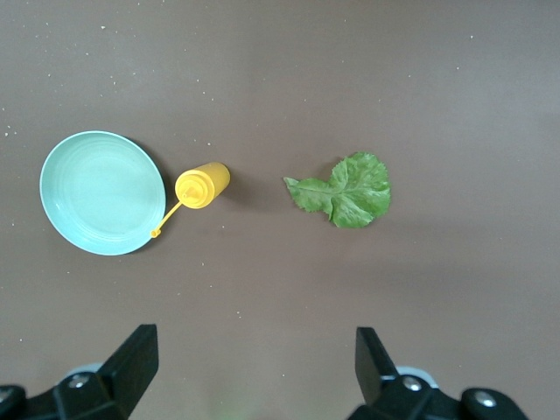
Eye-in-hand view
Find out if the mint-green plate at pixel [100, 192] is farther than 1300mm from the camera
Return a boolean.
False
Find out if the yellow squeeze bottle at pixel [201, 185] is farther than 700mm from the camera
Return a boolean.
False
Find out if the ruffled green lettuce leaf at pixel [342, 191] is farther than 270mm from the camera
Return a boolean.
True
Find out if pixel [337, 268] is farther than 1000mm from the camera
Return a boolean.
False
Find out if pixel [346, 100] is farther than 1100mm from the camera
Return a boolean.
False
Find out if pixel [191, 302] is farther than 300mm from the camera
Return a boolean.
True
